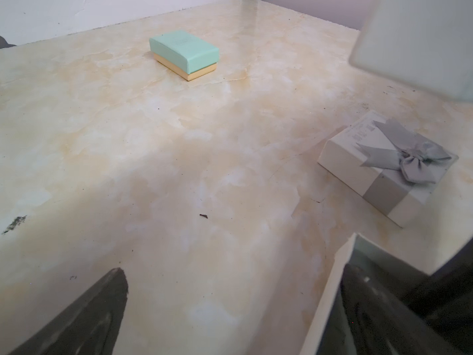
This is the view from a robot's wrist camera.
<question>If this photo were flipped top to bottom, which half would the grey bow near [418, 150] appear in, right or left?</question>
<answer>right</answer>
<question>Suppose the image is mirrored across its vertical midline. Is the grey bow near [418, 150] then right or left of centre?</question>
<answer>left</answer>
